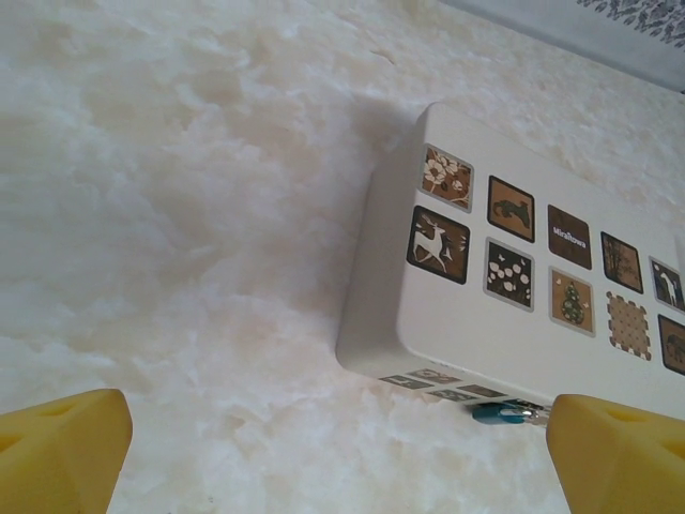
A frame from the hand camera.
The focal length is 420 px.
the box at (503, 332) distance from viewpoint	23.6 cm
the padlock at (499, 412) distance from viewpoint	27.8 cm
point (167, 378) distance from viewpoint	23.8 cm
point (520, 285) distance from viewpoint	25.4 cm
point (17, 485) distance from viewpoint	6.3 cm
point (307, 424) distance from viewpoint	25.9 cm
